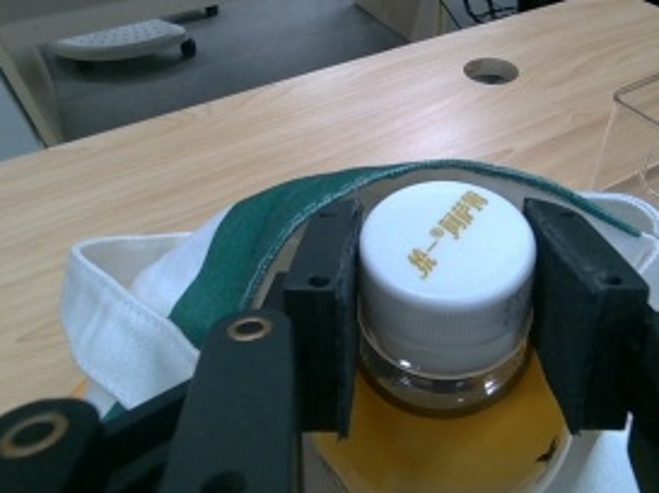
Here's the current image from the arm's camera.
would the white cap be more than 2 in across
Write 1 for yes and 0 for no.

0

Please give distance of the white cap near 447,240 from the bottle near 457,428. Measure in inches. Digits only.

1.2

